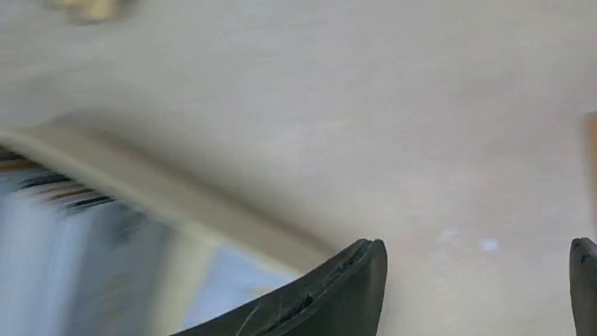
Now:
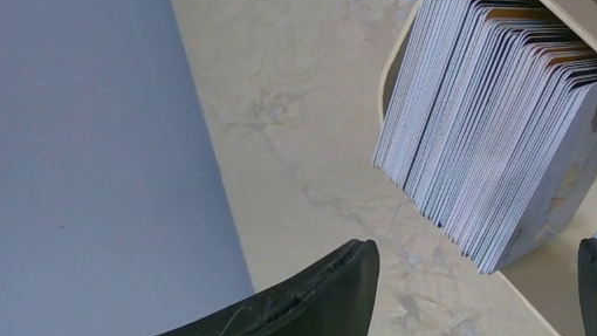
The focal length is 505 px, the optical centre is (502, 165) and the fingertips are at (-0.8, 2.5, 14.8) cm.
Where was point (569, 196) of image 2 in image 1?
[126, 306]
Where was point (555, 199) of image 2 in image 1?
[102, 315]
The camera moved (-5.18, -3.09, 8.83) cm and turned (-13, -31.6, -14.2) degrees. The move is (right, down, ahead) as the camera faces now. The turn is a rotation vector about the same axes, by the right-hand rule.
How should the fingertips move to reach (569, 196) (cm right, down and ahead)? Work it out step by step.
Match in image 1: (126, 306)
Lens distortion: small
With the camera's turn undone = (126, 306) rotated by (13, 31.6, 14.2) degrees = (454, 126)
Disparity in x = 454 - 569 = -115 px
Pixels from centre = 454 - 502 = -48 px
Depth = (focal length · move right - pixels from centre · move ahead) / disparity = (505 · (-5.18) - (-48) · 8.83) / (-115) = (-2615.9 - (-423.84)) / (-115) = -2192.06 / (-115) = 19.1 cm
Right of the camera = (x - centre x) · depth / focal length = (569 - 502) · 19.1 / 505 = 2.5 cm
Down from the camera = (y - centre y) · depth / focal length = (196 - 165) · 19.1 / 505 = 1.2 cm
From the fingertips = (right, down, depth) - fingertips = (2.5, 1.2, 19.1) - (-0.8, 2.5, 14.8) = (3.3, -1.3, 4.3) cm
If I closed now, would that point be between the fingertips? no
